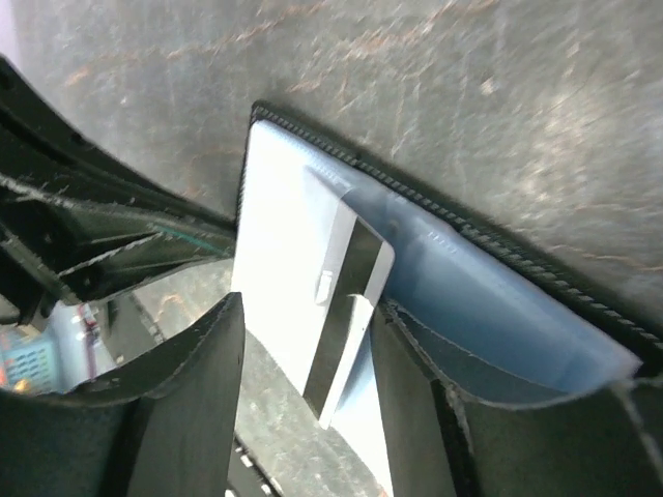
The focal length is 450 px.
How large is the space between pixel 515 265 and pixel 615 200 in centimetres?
2.6

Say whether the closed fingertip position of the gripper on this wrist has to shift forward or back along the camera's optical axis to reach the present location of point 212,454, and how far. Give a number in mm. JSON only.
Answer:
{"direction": "back", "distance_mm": 49}

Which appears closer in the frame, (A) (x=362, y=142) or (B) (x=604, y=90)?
(B) (x=604, y=90)

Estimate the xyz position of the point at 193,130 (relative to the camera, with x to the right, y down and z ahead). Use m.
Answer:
(-0.074, -0.063, 0.235)

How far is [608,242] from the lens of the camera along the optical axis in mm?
101

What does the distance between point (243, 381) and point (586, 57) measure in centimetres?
21.7

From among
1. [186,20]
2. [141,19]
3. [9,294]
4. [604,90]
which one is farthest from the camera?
[141,19]

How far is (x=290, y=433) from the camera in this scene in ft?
0.724

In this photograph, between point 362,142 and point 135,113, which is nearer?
point 362,142

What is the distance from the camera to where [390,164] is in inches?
5.58

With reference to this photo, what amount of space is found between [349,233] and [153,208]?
0.091 meters

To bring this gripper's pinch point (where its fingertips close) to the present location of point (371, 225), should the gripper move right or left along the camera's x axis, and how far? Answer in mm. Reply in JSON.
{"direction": "right", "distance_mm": 20}

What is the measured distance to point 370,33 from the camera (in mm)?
137

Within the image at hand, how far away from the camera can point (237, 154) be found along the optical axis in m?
0.207

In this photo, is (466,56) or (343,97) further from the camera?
(343,97)

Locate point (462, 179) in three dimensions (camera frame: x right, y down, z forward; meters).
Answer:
(0.036, -0.019, 0.124)

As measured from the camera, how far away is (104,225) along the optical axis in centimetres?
18.7

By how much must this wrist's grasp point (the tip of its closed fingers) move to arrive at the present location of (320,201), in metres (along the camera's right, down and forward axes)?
(0.004, -0.033, 0.003)

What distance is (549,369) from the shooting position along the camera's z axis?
0.105 metres

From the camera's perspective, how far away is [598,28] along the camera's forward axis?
94 millimetres

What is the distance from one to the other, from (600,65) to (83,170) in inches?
6.94

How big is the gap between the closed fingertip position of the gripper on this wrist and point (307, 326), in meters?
0.027

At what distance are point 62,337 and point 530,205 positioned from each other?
2.548 ft

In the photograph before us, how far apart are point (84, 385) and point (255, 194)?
0.381 feet

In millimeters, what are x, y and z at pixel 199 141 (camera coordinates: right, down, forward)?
(-69, -56, 232)

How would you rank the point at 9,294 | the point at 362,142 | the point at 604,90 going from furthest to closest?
the point at 9,294, the point at 362,142, the point at 604,90

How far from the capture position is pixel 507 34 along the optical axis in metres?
0.108
